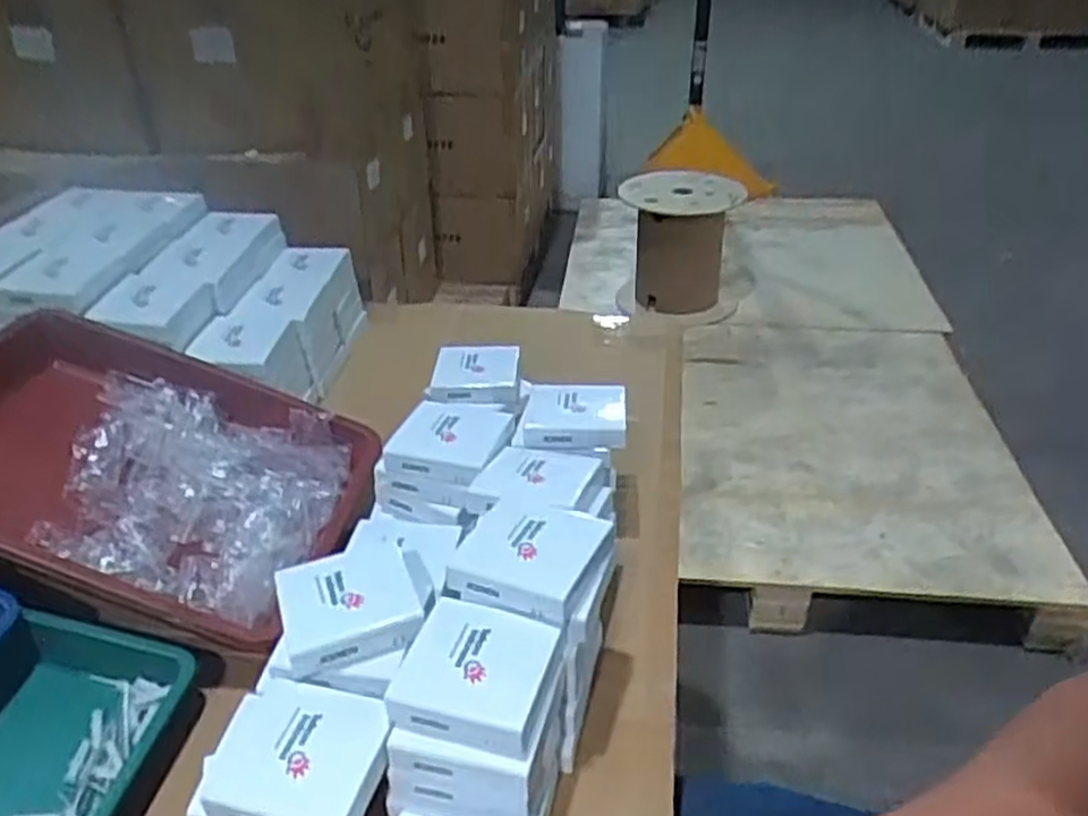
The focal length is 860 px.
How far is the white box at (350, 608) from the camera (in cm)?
56.2
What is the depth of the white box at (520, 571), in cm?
56.8
